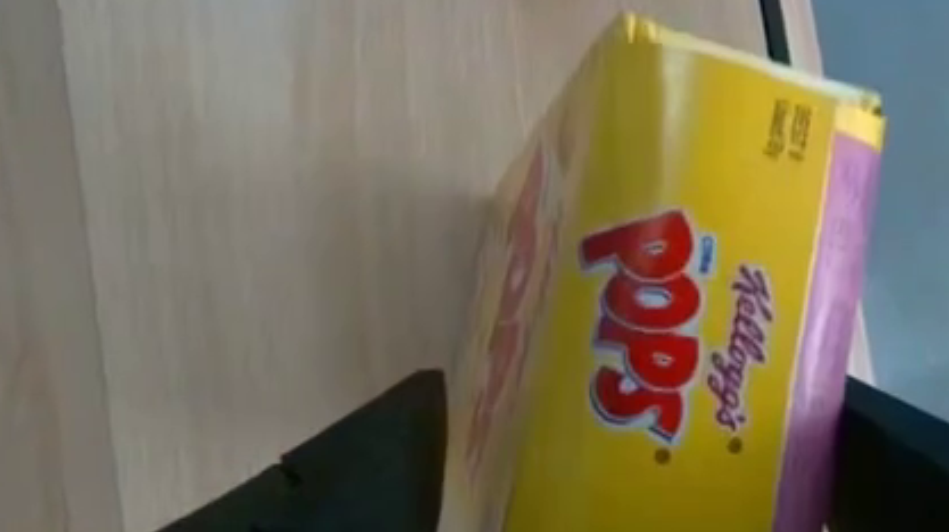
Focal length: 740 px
| wrist frame vert delta from the tool axis to the box located at column 652, row 371 (m) | up: 0.018 |
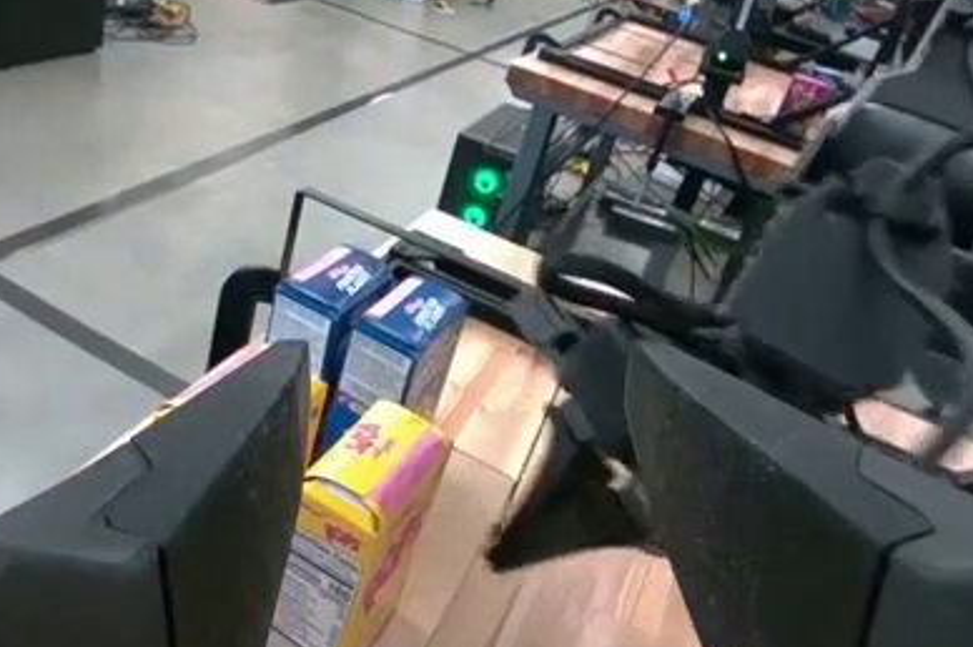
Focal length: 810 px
| wrist frame vert delta from the tool axis to the box located at column 377, row 475 (m) | down: 0.150 |
